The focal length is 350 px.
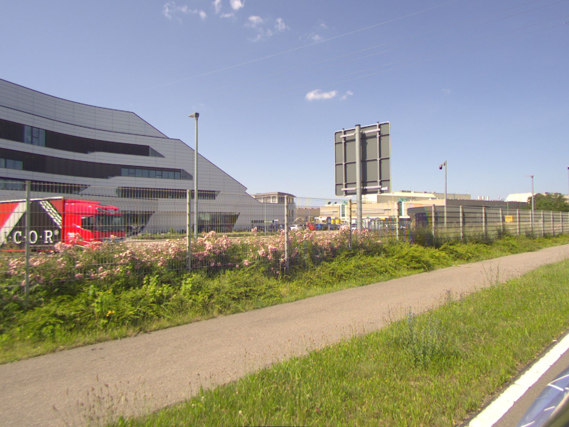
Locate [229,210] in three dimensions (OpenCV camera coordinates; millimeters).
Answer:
(-1140, -49, 7266)

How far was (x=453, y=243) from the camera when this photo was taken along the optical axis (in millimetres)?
13985

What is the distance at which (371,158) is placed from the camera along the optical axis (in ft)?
39.9

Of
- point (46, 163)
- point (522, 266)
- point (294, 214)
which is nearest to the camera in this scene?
point (294, 214)

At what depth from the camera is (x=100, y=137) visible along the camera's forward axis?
63.4 metres

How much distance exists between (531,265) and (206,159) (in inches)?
2739

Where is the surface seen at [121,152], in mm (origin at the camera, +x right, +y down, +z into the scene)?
(-30844, -11165, 65853)

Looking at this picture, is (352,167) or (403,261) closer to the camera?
(403,261)

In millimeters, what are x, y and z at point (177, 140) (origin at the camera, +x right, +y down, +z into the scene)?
(-21927, -14324, 71580)

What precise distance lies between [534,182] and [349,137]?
25.2 metres

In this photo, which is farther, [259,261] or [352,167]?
[352,167]

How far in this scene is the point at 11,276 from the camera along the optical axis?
5.18 meters

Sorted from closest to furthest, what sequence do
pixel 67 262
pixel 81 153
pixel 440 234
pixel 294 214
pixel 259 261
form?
pixel 67 262
pixel 259 261
pixel 294 214
pixel 440 234
pixel 81 153

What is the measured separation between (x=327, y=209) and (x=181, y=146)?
68169 millimetres

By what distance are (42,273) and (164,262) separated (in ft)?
6.07

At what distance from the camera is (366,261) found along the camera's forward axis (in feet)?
30.4

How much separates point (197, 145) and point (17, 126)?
183ft

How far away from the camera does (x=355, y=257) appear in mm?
9376

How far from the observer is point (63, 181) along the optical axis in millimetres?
58393

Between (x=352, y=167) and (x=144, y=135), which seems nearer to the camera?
(x=352, y=167)

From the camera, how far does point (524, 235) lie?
19086 millimetres

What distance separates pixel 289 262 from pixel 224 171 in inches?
2782

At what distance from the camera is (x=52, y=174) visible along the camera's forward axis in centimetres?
5660
